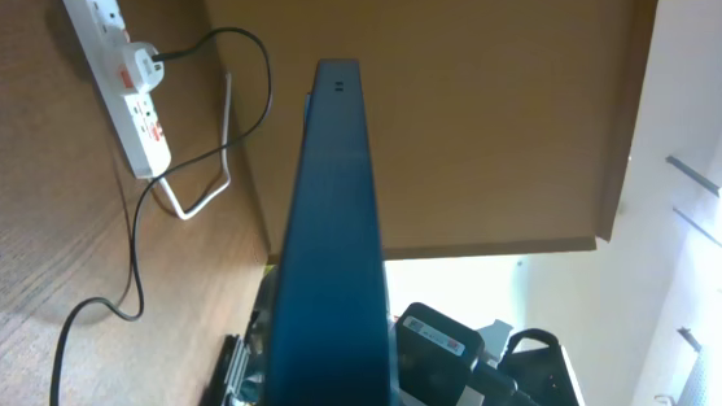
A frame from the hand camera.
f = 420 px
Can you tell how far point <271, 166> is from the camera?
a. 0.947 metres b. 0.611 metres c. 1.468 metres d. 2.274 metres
a. 0.947 metres
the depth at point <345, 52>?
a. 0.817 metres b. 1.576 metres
a. 0.817 metres
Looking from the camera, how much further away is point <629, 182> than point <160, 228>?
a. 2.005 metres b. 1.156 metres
a. 2.005 metres
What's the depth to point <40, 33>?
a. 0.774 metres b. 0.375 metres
b. 0.375 metres
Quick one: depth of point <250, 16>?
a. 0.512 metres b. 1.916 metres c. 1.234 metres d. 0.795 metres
d. 0.795 metres
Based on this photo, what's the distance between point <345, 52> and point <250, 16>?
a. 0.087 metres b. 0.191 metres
b. 0.191 metres
